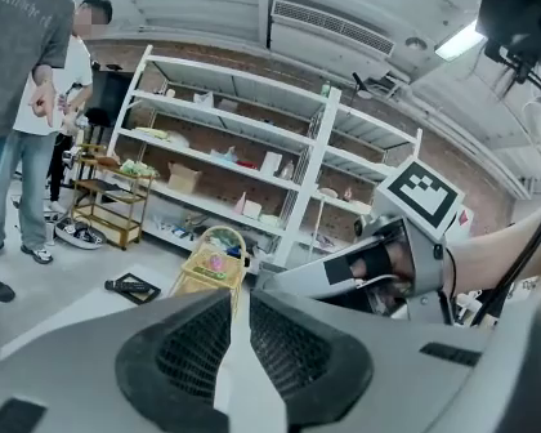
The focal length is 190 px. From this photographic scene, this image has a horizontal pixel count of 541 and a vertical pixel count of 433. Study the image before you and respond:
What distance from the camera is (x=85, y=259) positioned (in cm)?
104.0

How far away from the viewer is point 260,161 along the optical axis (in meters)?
2.245

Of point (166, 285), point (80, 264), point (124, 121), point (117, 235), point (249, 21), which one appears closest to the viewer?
point (166, 285)

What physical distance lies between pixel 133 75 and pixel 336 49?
2352 millimetres

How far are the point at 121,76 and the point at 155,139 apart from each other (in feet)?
3.915

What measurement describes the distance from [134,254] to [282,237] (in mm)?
1309

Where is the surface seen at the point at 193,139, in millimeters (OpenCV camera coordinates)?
(-925, -935, 2137)

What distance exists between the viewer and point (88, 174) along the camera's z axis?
1.836m

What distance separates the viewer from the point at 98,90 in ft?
5.052

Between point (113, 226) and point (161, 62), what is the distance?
1778mm

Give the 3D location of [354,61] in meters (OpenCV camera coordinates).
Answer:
(0.991, -1.647, 1.703)

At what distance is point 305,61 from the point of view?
6.478 ft

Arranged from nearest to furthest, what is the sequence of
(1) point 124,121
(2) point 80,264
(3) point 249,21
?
1. (2) point 80,264
2. (1) point 124,121
3. (3) point 249,21

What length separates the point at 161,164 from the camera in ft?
7.023

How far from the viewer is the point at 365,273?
0.516 ft

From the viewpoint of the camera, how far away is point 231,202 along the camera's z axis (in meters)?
2.301

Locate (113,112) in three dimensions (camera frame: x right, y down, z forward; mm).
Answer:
(-1814, -1197, 1636)

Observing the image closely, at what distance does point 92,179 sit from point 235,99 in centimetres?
183.3

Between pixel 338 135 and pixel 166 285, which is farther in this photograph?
pixel 338 135

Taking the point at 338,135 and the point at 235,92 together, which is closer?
the point at 235,92

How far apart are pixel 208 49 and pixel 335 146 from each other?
2123 millimetres

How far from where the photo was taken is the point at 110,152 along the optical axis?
4.939 ft

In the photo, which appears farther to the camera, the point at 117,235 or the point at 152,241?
the point at 152,241
